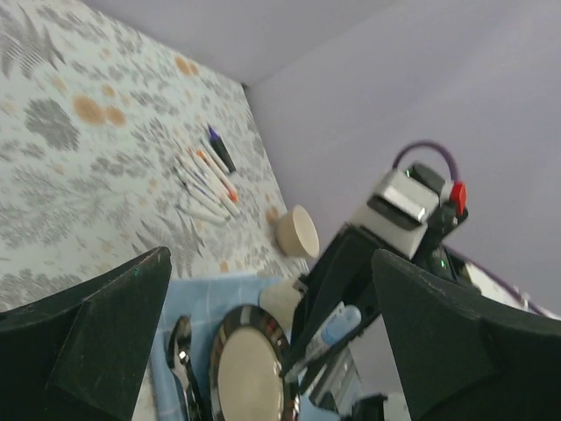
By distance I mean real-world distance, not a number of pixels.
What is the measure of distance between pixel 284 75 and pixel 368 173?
340mm

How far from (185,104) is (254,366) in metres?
0.458

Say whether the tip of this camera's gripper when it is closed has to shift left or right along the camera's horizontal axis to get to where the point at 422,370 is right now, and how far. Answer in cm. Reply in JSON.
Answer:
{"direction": "right", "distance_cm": 4.5}

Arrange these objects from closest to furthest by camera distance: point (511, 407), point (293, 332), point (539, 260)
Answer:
point (511, 407) < point (293, 332) < point (539, 260)

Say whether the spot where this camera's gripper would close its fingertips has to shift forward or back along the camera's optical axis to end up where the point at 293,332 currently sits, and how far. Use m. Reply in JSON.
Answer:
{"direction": "forward", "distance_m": 0.155}

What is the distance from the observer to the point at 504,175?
0.715 m

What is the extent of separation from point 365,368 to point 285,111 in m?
0.697

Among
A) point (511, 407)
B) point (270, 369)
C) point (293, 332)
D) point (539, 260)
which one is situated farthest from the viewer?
point (539, 260)

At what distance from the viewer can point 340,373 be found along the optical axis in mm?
798

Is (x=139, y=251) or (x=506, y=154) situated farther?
(x=506, y=154)

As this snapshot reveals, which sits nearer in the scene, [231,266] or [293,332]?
[293,332]

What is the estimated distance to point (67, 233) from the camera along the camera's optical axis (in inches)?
13.49

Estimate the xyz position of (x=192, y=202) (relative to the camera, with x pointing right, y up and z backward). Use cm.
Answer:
(-12.7, 1.8, -54.0)

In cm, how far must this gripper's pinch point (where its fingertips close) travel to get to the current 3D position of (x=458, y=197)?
17.4

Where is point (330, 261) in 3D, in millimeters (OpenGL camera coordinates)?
(47, -40, -290)

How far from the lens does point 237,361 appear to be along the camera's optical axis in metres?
0.479

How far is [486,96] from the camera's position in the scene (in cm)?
72.1

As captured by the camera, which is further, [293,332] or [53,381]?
[293,332]

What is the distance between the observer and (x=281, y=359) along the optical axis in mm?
559

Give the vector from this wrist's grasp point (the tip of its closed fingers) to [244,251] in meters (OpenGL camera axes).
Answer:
(-0.051, -0.050, -0.474)

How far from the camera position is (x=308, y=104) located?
880mm

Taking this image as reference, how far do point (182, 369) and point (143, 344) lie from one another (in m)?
0.305

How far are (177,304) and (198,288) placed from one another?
4.4cm

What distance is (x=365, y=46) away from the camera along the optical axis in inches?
32.08

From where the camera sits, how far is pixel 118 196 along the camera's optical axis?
41.7 cm

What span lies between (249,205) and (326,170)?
0.882ft

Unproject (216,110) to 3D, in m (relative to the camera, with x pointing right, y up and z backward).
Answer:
(-0.121, 0.217, -0.720)
